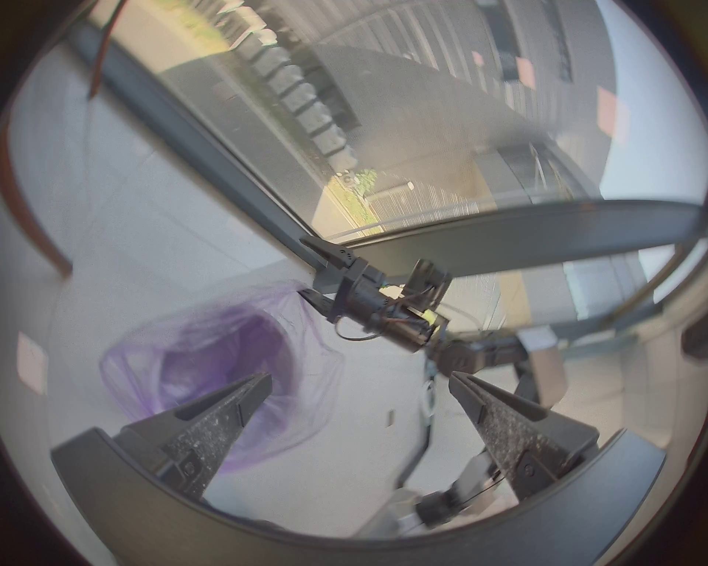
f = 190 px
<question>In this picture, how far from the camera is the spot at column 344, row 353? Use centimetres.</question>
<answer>79.7 cm.</answer>
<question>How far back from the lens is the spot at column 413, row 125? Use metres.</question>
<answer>0.353 m.</answer>
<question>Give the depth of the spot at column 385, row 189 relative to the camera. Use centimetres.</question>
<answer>52.4 cm.</answer>
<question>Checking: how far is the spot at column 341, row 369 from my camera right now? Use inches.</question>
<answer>30.1 in.</answer>
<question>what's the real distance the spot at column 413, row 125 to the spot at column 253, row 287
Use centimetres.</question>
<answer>56.3 cm.</answer>
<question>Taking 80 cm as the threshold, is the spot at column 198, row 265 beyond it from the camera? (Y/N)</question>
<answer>N.</answer>
